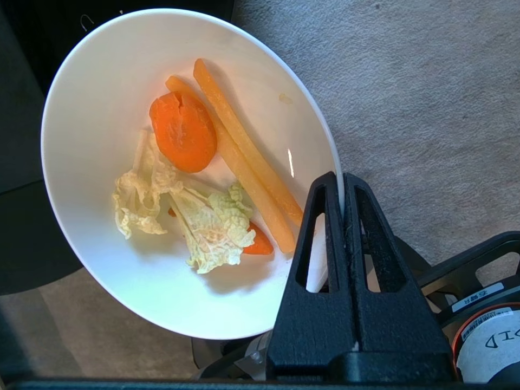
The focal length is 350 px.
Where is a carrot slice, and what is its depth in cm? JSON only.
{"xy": [181, 121], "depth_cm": 15.1}
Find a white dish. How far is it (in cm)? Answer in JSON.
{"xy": [217, 305], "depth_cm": 15.8}
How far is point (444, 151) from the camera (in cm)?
73.2
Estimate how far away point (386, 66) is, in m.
0.698
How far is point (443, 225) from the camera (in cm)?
78.0
